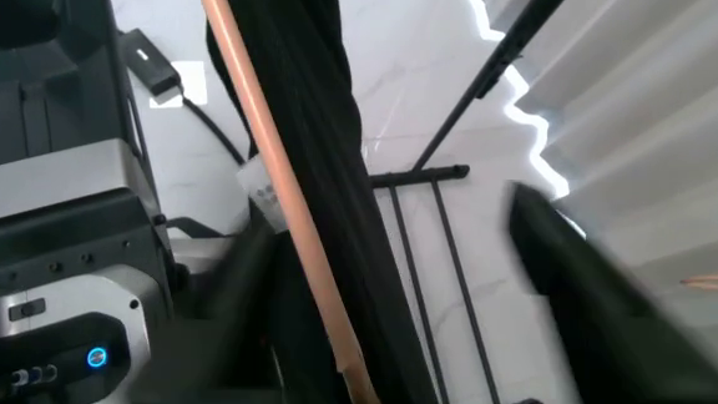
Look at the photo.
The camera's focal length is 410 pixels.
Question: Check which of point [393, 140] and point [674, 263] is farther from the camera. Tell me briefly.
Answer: Point [393, 140] is the more distant one.

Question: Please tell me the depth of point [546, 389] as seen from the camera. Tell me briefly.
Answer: The depth is 1065 mm.

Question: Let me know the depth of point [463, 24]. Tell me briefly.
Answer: Approximately 1459 mm.

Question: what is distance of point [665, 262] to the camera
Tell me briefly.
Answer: It's roughly 928 mm from the lens.

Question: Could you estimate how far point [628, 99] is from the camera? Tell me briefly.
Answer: 988 mm from the camera.

